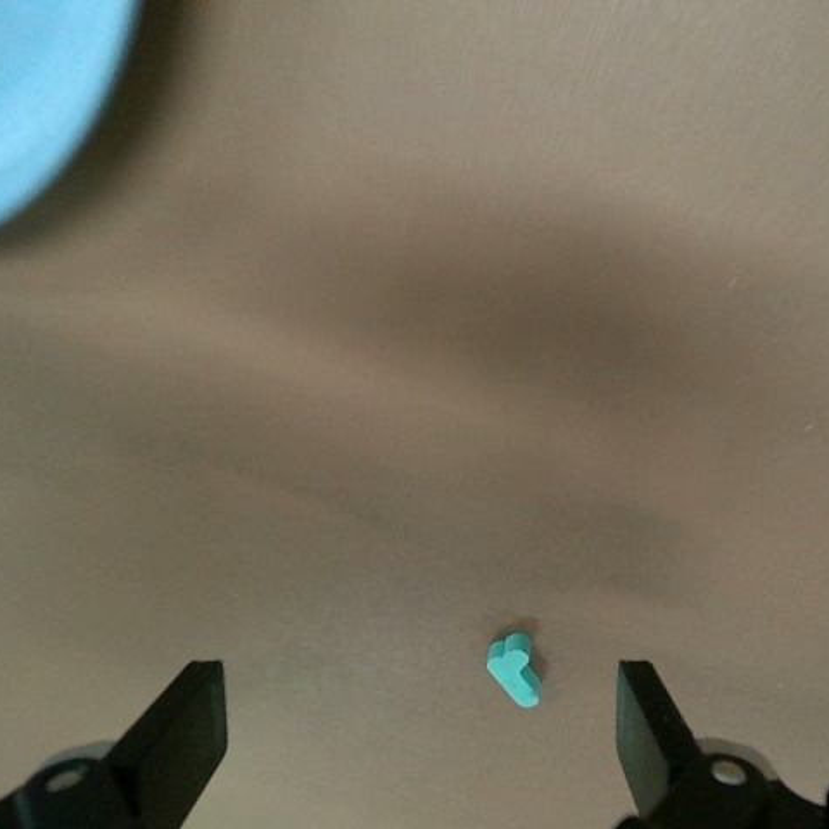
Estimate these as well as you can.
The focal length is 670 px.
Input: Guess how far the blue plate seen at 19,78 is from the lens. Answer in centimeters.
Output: 16.5
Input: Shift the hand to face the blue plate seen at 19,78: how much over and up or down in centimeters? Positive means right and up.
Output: (-10.1, +14.7)
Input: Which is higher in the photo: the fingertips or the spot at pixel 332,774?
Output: the fingertips
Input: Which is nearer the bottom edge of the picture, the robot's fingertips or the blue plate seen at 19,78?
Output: the robot's fingertips
